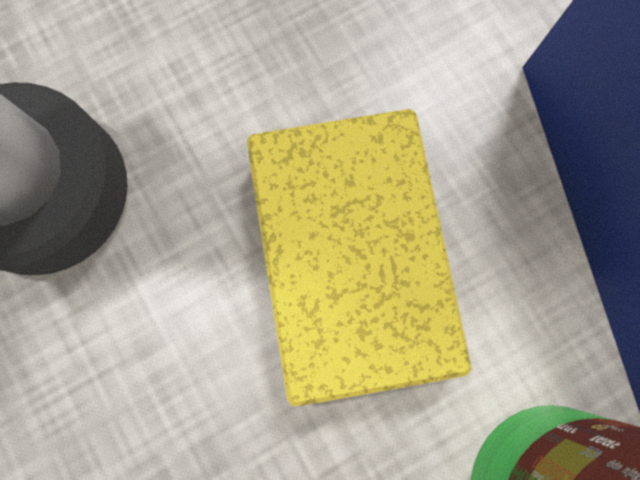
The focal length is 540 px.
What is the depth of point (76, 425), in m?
0.239
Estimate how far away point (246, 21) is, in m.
0.274
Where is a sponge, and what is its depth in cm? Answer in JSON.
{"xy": [355, 258], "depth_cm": 22.0}
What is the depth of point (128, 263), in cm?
25.2
